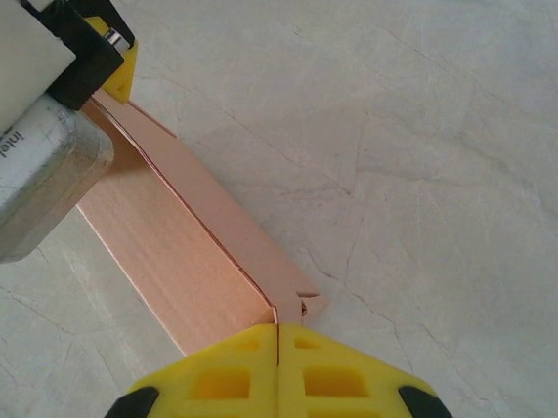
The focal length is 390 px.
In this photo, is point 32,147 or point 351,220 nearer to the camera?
point 32,147

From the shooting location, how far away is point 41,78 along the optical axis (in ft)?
0.23

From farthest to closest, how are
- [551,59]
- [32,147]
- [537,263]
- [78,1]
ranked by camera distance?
[551,59]
[537,263]
[78,1]
[32,147]

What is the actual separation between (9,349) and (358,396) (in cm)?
25.9

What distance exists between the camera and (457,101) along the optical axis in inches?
10.13

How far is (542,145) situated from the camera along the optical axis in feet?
0.80

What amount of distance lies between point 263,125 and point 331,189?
0.07m

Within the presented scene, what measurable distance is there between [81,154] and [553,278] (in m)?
0.25

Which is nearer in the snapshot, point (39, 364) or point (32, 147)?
point (32, 147)

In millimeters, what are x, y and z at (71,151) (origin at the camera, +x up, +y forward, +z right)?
(11, 75, -41)

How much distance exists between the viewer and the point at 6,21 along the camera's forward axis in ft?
0.22

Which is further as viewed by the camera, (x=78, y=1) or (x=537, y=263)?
(x=537, y=263)

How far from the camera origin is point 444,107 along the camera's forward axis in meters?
0.26

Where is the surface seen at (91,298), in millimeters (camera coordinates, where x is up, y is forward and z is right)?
(-58, 245, -121)

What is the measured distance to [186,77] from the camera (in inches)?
11.04

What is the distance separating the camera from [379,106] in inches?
10.29

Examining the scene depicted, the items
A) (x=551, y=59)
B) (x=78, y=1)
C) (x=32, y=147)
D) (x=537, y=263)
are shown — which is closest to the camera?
(x=32, y=147)

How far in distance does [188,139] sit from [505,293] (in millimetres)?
223

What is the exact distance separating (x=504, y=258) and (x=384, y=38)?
16.9cm

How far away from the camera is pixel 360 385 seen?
6.9 centimetres

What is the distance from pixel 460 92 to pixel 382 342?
172 millimetres

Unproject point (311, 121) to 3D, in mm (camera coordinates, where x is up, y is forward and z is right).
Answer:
(60, 263, 22)

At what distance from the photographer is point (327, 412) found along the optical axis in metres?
0.06
